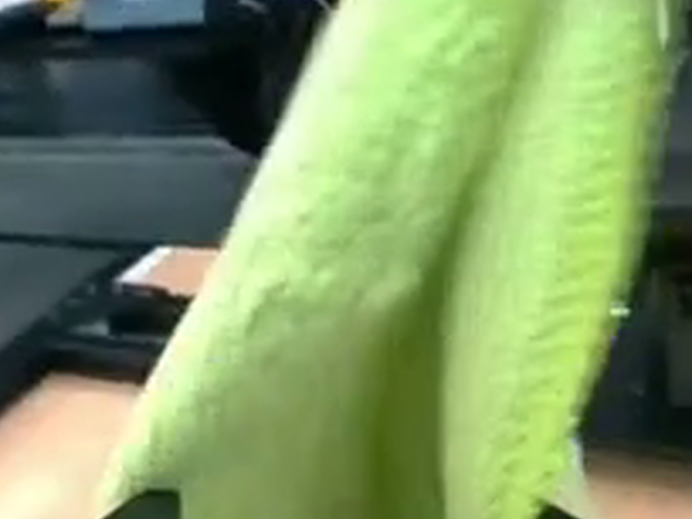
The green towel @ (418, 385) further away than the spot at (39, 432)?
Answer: Nope
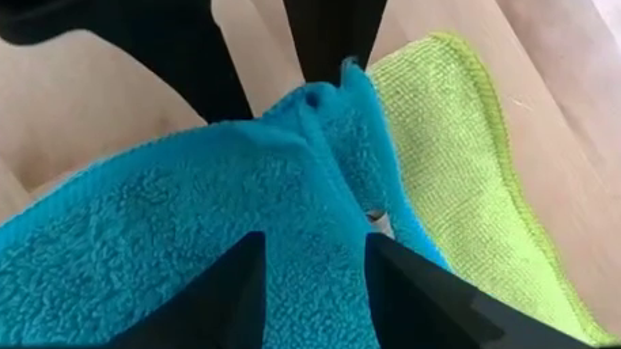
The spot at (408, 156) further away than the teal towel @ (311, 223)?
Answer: Yep
